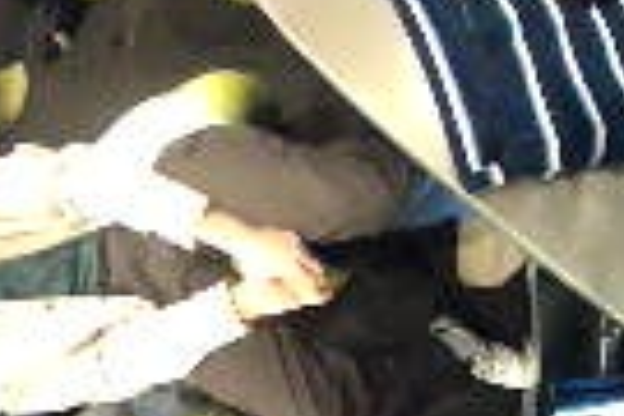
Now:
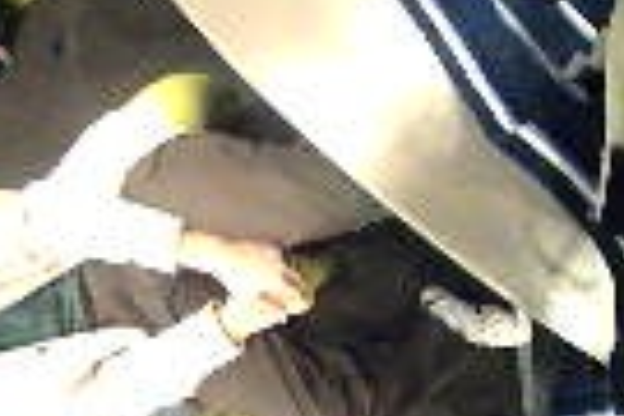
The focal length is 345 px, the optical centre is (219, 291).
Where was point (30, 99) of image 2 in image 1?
[82, 86]
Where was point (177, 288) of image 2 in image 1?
[193, 265]
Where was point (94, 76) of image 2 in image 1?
[148, 72]
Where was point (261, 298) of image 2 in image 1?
[274, 283]
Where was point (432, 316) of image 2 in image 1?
[441, 343]
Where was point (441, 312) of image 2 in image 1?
[451, 340]
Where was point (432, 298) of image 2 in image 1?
[443, 326]
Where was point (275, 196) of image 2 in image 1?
[304, 191]
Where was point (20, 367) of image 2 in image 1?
[25, 318]
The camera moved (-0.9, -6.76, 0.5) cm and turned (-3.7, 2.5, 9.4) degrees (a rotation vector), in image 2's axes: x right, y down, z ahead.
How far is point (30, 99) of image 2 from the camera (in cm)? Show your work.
Same point in image 1: (82, 86)
Lens distortion: too large to triangulate
Depth by eye ≈ 148.3 cm
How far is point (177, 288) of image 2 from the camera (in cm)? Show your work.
Same point in image 1: (193, 265)
Lens distortion: small
With the camera's turn undone = (193, 265) rotated by (3.7, -2.5, -9.4) degrees = (172, 248)
Disparity in y = 248 - 288 = -40 px
Pixels from centre = 248 - 291 = -43 px
Depth = (focal length * move down - pixels from centre * move ahead) / disparity = (345 * (-6.76) - (-43) * 0.5) / (-40) = (-2332.2 - (-21.5)) / (-40) = -2310.7 / (-40) = 57.8 cm
